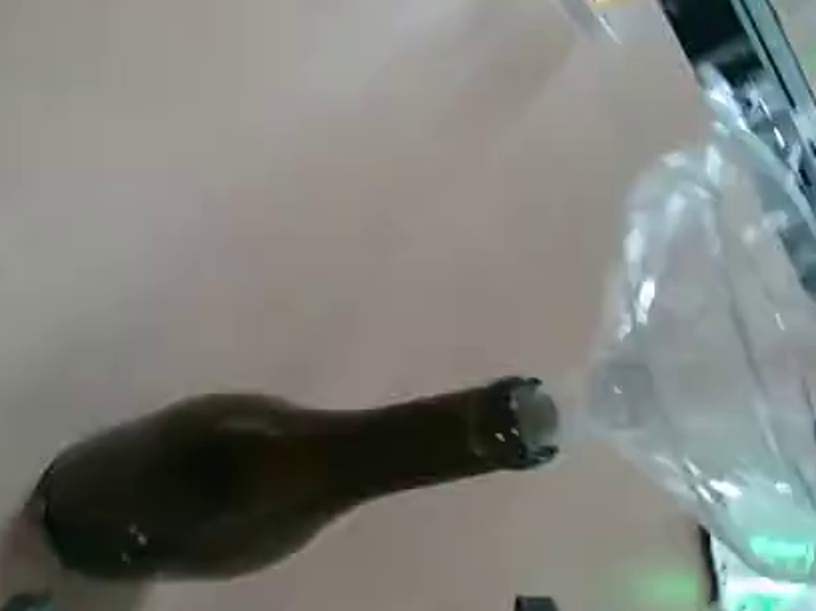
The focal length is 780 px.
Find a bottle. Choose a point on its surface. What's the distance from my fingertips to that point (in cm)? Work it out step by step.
Where the fingertips would meet: pixel (289, 608), depth ≈ 15.6 cm
Bottle: pixel (230, 482), depth ≈ 31.9 cm
Forward = object depth − fingertip depth = 31.9 − 15.6 = 16.3 cm
Right of the fingertips ≈ -3.3 cm
Down from the fingertips ≈ 0.1 cm
Straight-line distance = √(forward² + right² + down²) = √(16.3² + (-3.3)² + 0.1²) = 16.6 cm
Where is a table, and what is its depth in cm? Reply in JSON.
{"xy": [186, 126], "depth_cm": 54.9}
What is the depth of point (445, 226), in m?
0.717
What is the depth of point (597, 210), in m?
0.918
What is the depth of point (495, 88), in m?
0.835
